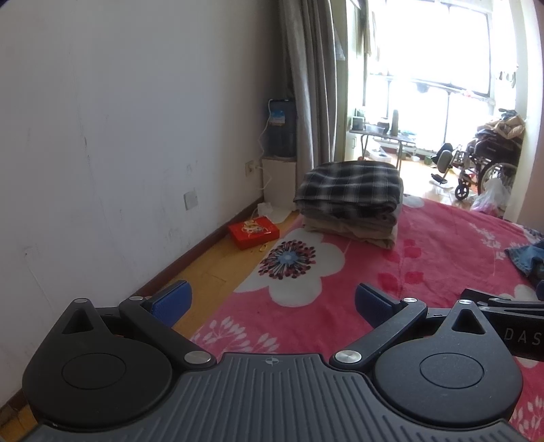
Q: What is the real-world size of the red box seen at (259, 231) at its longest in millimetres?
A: 253 mm
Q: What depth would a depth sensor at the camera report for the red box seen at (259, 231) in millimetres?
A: 1393 mm
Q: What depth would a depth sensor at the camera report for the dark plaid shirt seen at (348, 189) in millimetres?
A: 546 mm
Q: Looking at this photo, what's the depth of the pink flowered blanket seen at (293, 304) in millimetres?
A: 408 mm
